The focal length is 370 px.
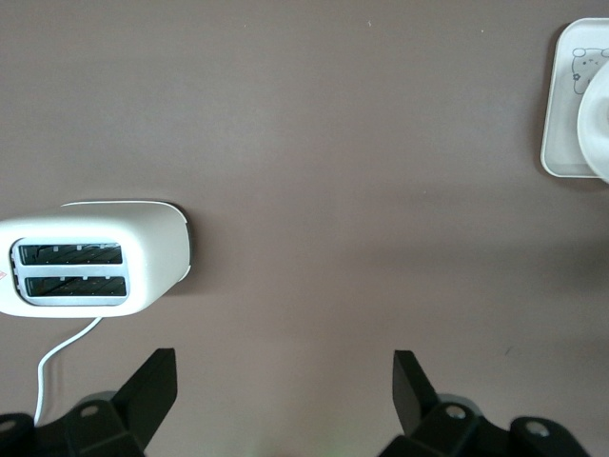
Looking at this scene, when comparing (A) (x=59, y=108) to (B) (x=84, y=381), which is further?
(B) (x=84, y=381)

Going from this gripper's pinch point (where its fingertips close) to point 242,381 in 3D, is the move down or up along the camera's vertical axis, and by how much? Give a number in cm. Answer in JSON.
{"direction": "down", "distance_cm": 20.3}

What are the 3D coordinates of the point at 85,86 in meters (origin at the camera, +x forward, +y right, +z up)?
(0.560, -0.341, 0.224)

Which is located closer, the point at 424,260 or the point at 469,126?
the point at 469,126

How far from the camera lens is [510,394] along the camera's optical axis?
646 mm

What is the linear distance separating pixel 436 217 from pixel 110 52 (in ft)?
1.834

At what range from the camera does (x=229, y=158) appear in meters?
0.577

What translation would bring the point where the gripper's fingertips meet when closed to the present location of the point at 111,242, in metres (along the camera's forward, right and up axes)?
(0.282, -0.228, 0.050)

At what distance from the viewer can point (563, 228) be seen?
1.916ft

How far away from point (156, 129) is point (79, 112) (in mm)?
123

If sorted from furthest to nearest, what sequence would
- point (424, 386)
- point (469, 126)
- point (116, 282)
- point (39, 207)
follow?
point (39, 207) → point (469, 126) → point (116, 282) → point (424, 386)

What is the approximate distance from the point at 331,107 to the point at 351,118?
3.5cm

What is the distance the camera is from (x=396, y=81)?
0.548m

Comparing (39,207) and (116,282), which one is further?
(39,207)

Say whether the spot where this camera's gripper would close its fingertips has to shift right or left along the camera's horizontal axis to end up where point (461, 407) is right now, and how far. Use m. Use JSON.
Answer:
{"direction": "right", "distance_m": 0.055}

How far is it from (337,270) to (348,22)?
377 millimetres

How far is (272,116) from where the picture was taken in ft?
1.846

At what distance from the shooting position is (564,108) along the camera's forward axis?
545 millimetres

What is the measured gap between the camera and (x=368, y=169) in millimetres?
575

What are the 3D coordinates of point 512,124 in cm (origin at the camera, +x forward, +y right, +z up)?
(55.5, 31.1, 16.4)

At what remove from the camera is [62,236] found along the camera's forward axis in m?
0.448

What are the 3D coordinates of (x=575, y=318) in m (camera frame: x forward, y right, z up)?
(0.614, 0.450, -0.144)

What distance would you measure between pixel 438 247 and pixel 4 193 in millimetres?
712

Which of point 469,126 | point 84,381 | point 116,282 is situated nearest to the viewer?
point 116,282

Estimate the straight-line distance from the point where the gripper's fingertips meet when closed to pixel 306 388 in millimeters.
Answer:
536

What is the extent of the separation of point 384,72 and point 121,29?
397 mm

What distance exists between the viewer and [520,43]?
1.749ft
